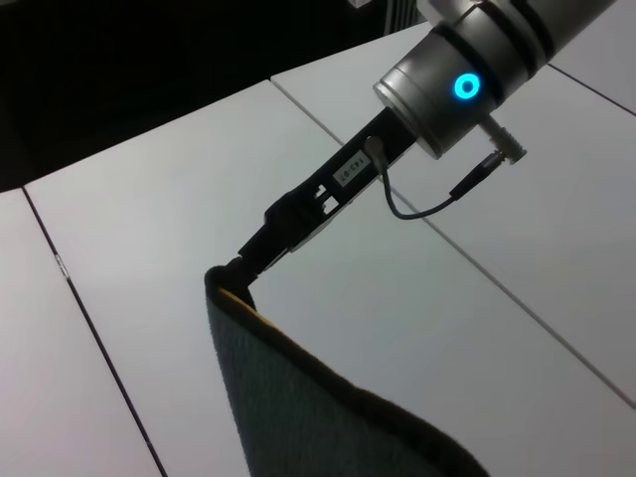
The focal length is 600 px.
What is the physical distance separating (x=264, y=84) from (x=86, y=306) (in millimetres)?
441

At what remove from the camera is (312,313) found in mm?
649

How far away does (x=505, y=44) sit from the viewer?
279mm

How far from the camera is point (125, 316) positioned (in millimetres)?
655

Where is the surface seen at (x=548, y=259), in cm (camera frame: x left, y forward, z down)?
(-26.9, 69.4, 2.0)

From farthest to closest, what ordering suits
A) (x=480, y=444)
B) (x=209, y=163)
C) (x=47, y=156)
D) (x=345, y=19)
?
(x=345, y=19)
(x=47, y=156)
(x=209, y=163)
(x=480, y=444)

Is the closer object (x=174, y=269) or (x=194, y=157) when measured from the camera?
(x=174, y=269)

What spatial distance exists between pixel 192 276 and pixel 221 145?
0.227 m

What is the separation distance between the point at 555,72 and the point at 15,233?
80.6cm

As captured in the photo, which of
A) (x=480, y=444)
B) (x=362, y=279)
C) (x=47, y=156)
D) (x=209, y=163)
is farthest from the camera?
(x=47, y=156)

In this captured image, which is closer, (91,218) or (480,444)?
(480,444)

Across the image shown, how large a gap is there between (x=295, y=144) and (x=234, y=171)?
97mm

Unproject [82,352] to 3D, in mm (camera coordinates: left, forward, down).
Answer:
(236, 629, 114)

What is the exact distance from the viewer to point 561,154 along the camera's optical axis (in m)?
0.818

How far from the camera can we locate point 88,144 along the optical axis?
2263mm

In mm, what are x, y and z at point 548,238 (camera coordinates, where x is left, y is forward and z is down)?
(-277, 716, -4)

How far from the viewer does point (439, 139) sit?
292mm

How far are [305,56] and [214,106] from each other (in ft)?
6.028

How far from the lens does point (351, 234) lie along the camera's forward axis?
722 millimetres

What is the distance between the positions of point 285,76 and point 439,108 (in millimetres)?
689

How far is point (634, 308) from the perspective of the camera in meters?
0.649

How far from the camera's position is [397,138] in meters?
0.303

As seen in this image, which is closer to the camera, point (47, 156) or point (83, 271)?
point (83, 271)
